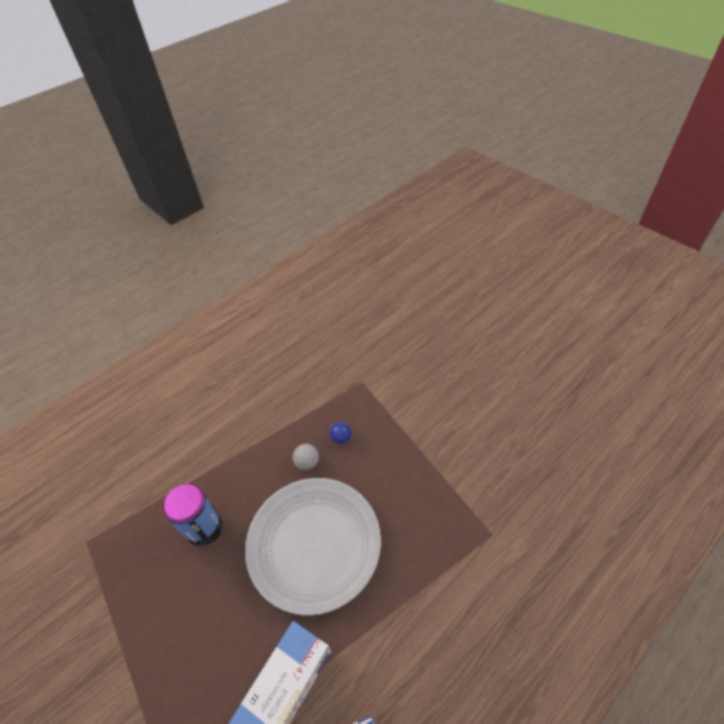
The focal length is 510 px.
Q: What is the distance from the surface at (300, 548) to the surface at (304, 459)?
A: 154mm
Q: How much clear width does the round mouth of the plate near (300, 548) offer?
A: 220mm
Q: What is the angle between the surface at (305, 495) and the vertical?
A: 62°
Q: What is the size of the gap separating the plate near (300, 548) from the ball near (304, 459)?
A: 22mm
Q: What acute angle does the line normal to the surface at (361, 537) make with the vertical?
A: 25°
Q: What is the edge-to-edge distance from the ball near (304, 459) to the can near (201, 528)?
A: 158mm
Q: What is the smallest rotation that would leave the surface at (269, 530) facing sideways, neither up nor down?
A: 64°
